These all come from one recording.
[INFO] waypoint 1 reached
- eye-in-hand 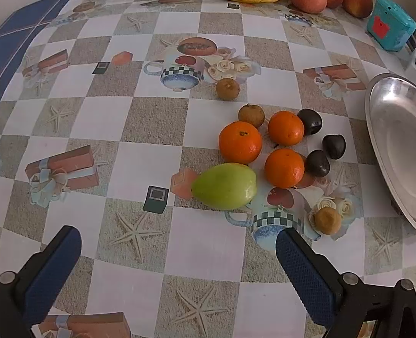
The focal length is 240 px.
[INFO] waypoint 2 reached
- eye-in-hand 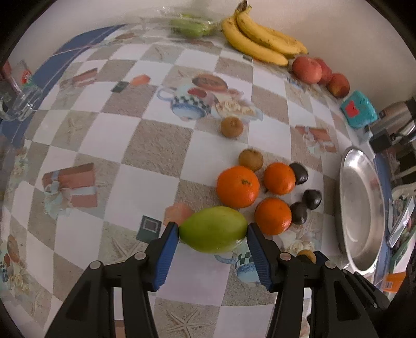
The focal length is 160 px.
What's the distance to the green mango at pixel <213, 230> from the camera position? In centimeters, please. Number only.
11.3
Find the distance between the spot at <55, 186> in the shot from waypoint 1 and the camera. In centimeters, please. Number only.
21.2
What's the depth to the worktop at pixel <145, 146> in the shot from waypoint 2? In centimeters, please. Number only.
16.0
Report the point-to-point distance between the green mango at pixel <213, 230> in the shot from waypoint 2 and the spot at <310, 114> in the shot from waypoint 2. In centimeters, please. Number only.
27.1
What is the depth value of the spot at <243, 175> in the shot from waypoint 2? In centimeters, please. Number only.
13.7
